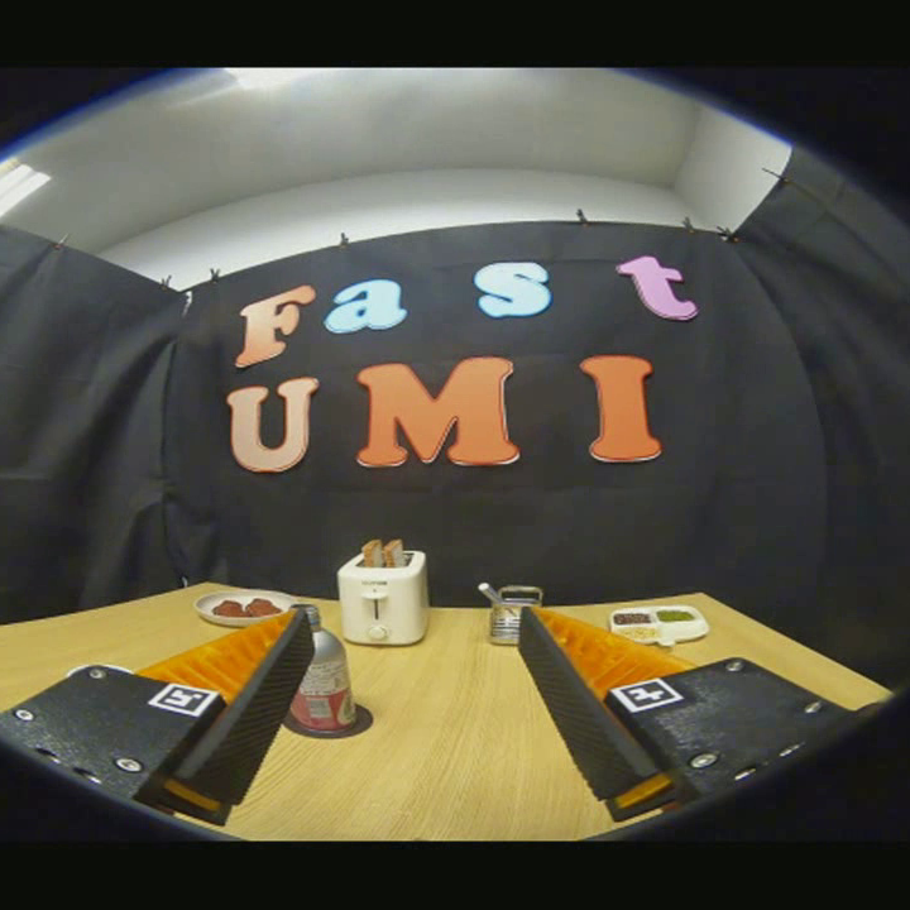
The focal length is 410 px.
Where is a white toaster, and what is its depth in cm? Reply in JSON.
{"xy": [384, 597], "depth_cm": 66.3}
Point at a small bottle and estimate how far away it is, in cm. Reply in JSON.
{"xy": [324, 676], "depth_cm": 38.0}
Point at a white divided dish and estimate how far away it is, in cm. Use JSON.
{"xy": [659, 621], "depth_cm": 62.2}
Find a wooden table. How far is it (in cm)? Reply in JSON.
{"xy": [442, 745], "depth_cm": 36.1}
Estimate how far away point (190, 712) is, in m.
0.07
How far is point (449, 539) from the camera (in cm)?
101.8
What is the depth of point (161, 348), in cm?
125.4
